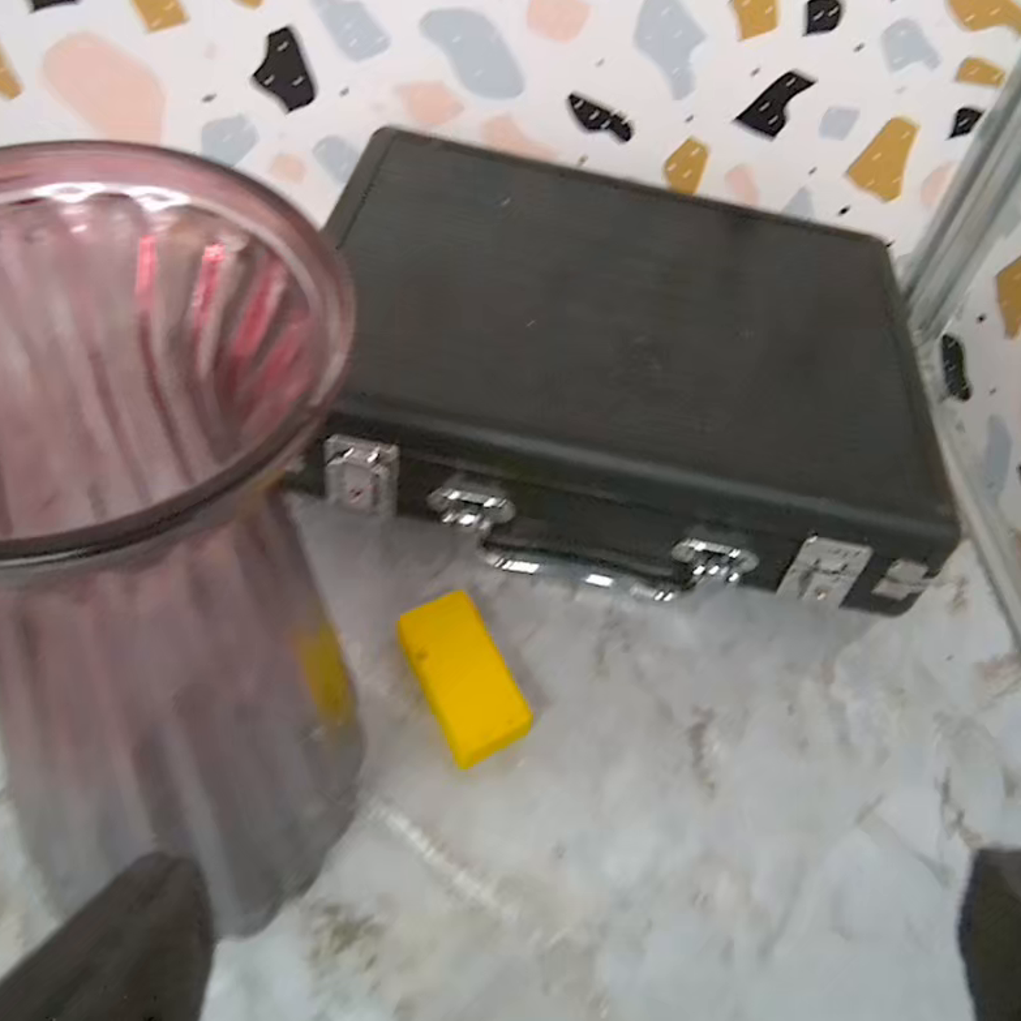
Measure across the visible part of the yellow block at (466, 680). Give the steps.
Physical size ≈ 5.9 cm
Opposite edges: (430, 603), (499, 749)
Size in pixels = √((499 − 430)² + (749 − 603)²) = 161 px
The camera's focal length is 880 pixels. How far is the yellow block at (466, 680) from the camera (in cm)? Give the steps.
Depth = focal length × physical size / size in pixels = 880 × 5.9 / 161 = 32.2 cm
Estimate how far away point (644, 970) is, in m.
0.295
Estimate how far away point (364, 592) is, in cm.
36.3
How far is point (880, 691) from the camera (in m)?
0.381
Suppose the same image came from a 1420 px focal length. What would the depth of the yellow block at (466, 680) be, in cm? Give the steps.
Depth = focal length × physical size / size in pixels = 1420 × 5.9 / 161 = 52.0 cm
